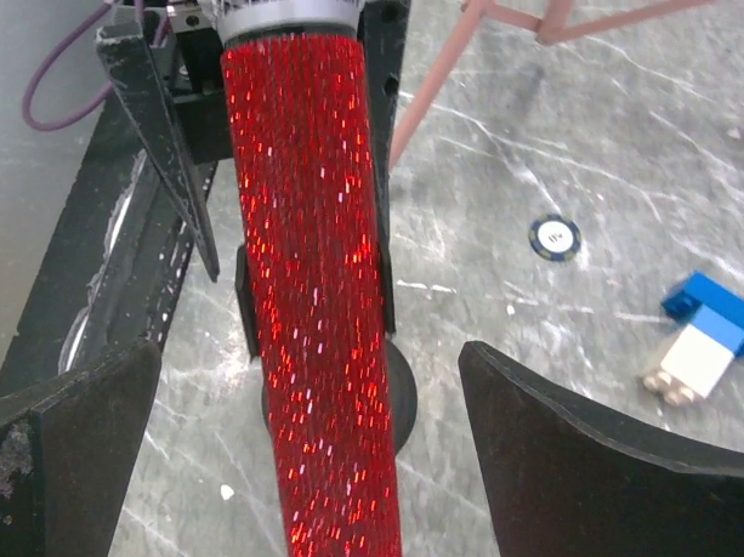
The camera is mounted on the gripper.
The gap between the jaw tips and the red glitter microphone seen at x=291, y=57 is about 0.078 metres.
